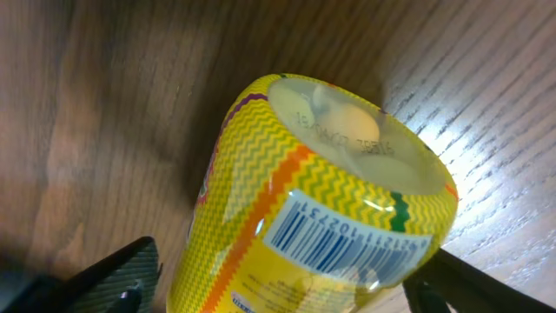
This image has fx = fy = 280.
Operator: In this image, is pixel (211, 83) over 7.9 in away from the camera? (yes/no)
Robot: no
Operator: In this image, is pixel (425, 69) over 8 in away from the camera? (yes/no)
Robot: no
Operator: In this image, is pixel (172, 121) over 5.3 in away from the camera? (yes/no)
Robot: no
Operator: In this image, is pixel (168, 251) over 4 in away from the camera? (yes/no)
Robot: yes
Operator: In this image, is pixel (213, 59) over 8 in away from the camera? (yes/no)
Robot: no
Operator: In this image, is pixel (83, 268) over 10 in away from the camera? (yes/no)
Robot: no
